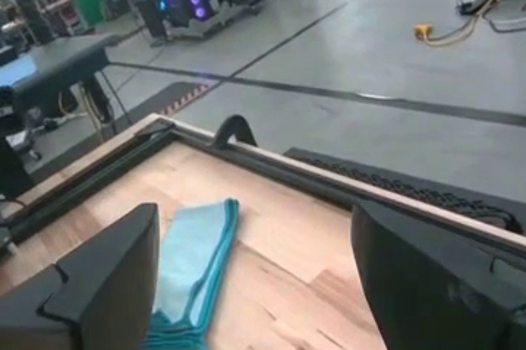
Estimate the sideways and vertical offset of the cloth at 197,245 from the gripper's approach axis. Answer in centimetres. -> Move 2.5 centimetres left and 24.4 centimetres down.
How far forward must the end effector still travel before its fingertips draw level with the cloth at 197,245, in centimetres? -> 36.1 centimetres or so.
